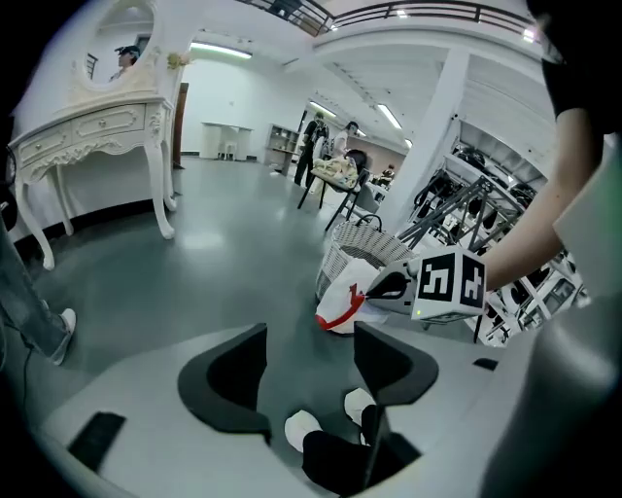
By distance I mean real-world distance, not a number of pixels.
* **Euclidean point (313,227)–point (281,320):** 96 cm.
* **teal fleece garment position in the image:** Not in view.
* **the garment at (342,302) camera range:** 38 cm.
